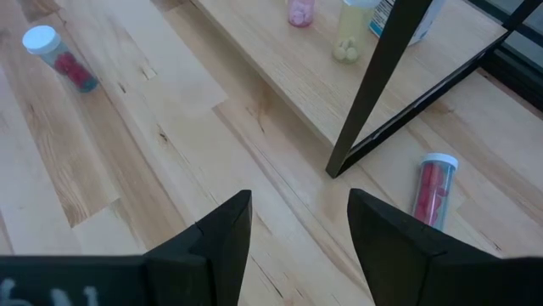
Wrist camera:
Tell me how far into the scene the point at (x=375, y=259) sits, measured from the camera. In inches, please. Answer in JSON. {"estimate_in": 3.2}
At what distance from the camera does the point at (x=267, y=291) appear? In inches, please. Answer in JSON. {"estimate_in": 8.0}
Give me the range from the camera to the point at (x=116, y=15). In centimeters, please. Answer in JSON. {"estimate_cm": 32.4}
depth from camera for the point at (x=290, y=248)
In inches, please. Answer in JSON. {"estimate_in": 8.5}
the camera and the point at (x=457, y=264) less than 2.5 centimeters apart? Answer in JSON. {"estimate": false}
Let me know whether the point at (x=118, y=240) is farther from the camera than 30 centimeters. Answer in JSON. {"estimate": false}
